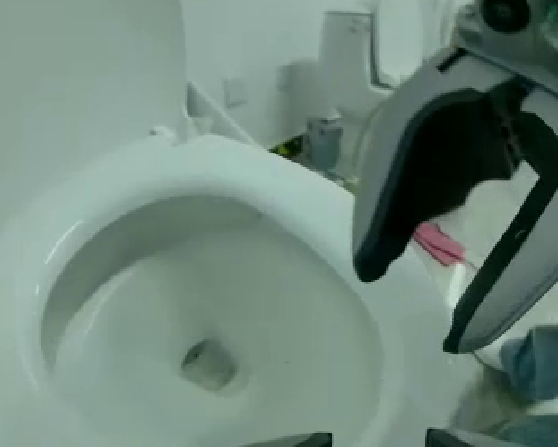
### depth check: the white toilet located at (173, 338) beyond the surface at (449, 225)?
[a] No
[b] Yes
a

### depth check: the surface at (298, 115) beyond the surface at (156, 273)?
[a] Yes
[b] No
a

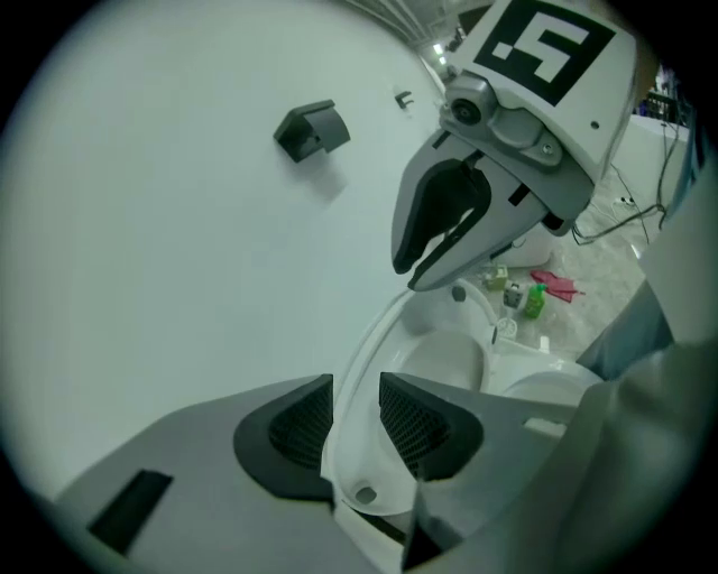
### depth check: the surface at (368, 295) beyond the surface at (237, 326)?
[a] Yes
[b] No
a

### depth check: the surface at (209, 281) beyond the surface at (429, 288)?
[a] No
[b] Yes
b

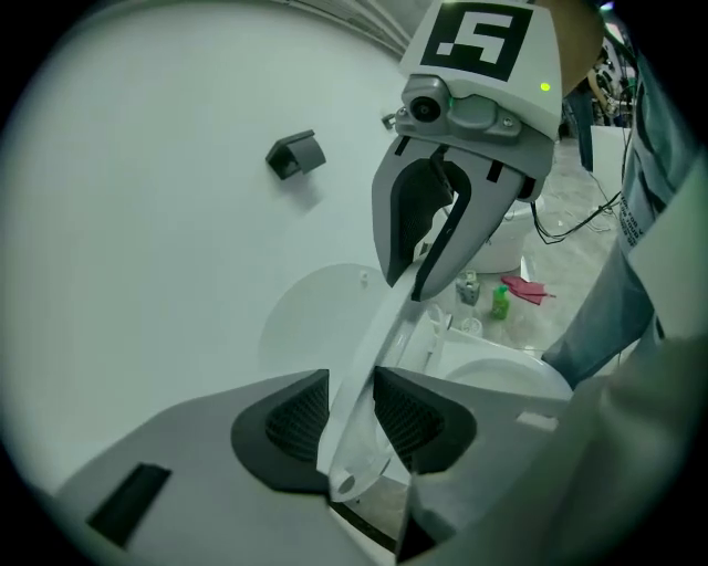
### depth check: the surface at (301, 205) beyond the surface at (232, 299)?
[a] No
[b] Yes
b

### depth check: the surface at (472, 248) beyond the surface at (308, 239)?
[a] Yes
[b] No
b

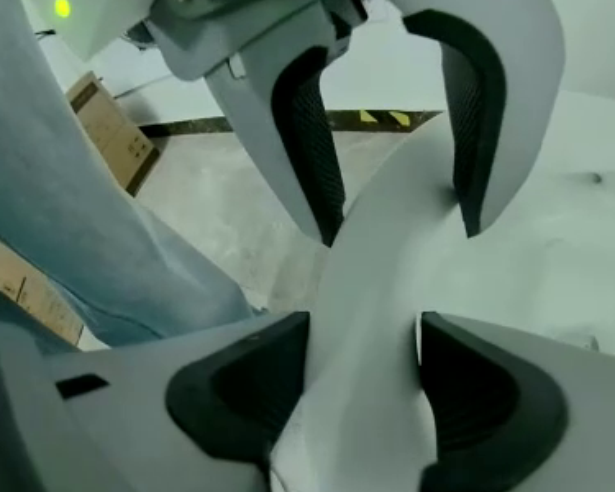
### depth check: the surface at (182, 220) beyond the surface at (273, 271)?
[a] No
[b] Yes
b

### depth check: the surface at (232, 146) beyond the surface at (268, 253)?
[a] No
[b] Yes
b

